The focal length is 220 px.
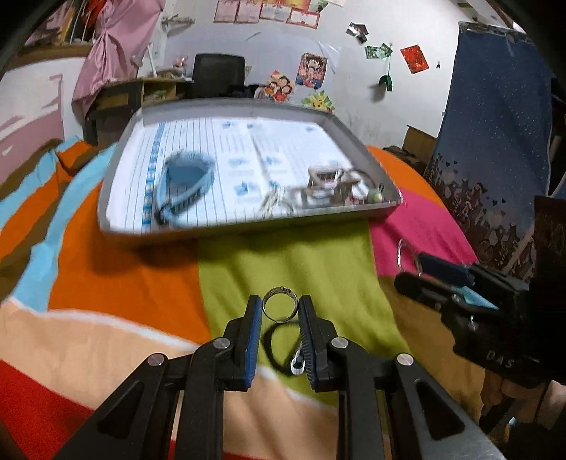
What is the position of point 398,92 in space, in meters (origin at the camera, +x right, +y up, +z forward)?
(1.273, 1.642, 1.636)

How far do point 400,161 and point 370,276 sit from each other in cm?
37.4

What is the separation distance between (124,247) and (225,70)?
1874mm

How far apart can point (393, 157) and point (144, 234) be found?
52.4 cm

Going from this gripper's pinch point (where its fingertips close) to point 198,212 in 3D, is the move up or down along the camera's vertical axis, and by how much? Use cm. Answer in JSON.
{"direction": "up", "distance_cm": 6.9}

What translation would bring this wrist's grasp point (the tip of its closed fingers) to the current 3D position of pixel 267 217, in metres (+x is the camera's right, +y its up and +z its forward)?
(-0.010, 0.059, 0.053)

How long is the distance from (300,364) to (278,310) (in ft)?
0.175

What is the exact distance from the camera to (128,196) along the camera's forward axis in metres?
0.189

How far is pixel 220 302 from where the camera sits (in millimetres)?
181

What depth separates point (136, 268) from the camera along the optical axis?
0.172 metres

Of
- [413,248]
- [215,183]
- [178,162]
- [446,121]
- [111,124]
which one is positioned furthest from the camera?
[446,121]

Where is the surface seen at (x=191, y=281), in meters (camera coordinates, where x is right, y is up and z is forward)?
(-0.080, -0.032, 0.184)

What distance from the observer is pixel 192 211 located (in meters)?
0.203

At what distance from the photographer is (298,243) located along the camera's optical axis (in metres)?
0.227

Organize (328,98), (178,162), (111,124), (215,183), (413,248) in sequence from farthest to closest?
1. (328,98)
2. (111,124)
3. (413,248)
4. (215,183)
5. (178,162)

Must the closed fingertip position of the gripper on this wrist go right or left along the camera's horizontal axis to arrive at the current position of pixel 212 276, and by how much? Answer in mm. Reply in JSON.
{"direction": "left", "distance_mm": 62}

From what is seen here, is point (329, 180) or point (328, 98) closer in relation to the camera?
point (329, 180)

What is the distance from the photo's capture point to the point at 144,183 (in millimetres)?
206

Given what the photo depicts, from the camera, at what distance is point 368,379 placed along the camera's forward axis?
5.6 centimetres

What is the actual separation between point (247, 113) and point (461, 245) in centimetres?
47.5

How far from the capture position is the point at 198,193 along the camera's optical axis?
0.199 metres

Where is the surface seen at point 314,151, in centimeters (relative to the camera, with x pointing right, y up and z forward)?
(5.3, 14.5, 30.9)

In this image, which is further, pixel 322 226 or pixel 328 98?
pixel 328 98

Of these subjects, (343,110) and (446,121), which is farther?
(343,110)

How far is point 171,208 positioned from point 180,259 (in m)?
0.049

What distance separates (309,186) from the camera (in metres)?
0.252

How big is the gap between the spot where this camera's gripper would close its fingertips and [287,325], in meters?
0.067
